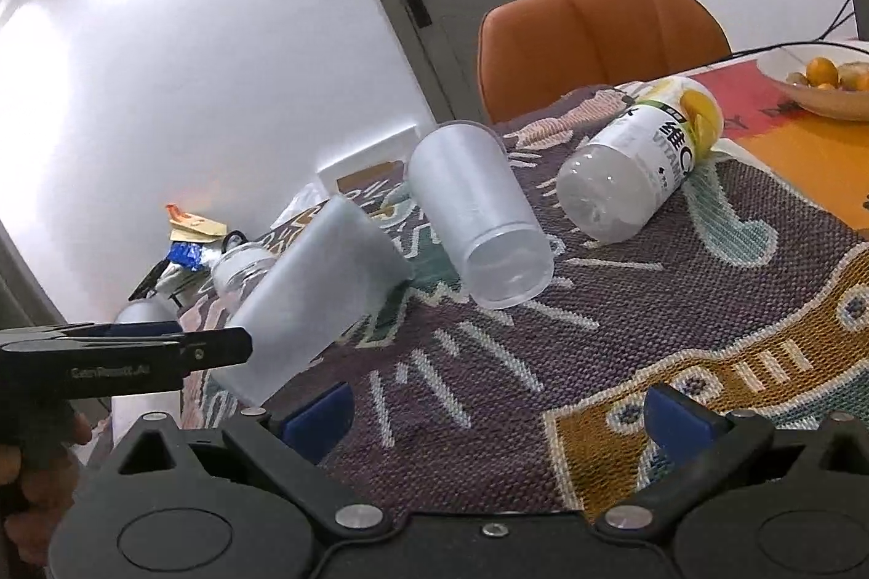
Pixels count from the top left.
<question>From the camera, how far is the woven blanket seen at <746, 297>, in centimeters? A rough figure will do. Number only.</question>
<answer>20</answer>
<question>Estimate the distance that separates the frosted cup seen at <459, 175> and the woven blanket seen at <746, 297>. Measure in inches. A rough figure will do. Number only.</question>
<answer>7</answer>
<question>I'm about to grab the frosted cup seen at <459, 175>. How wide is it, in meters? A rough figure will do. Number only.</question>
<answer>0.06</answer>
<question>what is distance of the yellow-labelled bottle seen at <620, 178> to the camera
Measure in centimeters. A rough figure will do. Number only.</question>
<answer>25</answer>
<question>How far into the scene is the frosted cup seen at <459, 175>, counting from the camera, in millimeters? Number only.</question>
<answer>293</answer>
